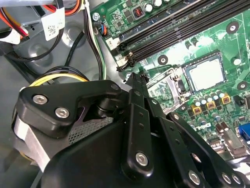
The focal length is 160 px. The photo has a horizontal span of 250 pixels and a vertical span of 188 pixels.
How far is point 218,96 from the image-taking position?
0.192 m

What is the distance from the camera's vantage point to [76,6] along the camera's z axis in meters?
0.133

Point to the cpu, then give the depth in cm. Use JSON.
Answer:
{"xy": [205, 75], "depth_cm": 17.7}

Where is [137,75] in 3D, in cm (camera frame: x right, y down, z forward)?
(1.4, -1.8, 16.4)

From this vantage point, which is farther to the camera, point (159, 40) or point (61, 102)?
point (159, 40)

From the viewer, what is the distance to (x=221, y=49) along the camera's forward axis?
0.554 ft

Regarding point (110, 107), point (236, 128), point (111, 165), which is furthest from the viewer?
point (236, 128)

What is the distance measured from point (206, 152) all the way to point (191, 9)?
0.420 feet

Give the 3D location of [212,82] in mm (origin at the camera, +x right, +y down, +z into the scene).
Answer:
(105, -12, 183)

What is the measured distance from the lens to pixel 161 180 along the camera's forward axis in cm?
6.5

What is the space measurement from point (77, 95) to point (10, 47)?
0.264 ft

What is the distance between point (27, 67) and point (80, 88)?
0.147m

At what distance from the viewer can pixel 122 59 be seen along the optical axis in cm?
15.9

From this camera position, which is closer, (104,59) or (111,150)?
(111,150)

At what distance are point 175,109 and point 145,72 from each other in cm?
6.0

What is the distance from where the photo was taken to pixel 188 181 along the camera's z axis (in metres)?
0.062

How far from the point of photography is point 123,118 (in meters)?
0.096

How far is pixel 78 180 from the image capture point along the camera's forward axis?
5.1 cm
